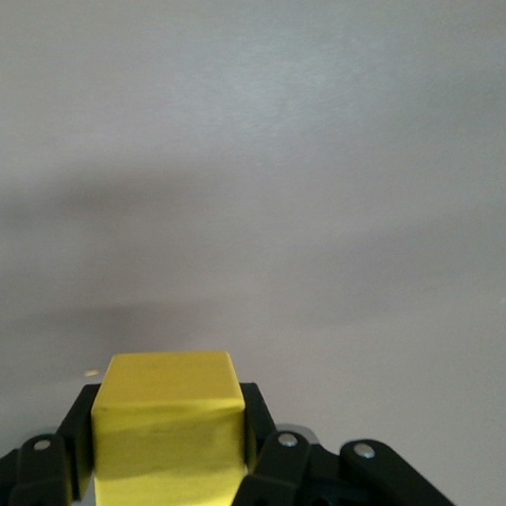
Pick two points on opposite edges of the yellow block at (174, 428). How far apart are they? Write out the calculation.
True size ≈ 4.7 cm
Opposite edges: (92, 431), (244, 427)
Apparent size = √((244 − 92)² + (431 − 427)²) = 152 px
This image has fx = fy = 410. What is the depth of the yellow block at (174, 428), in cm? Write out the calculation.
Distance = focal length × true size / apparent size = 410 × 4.7 / 152 = 12.7 cm
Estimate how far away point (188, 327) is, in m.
0.294
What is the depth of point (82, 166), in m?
0.262
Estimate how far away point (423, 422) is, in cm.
32.3
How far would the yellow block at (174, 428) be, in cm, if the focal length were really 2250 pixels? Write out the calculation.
Distance = focal length × true size / apparent size = 2250 × 4.7 / 152 = 69.6 cm
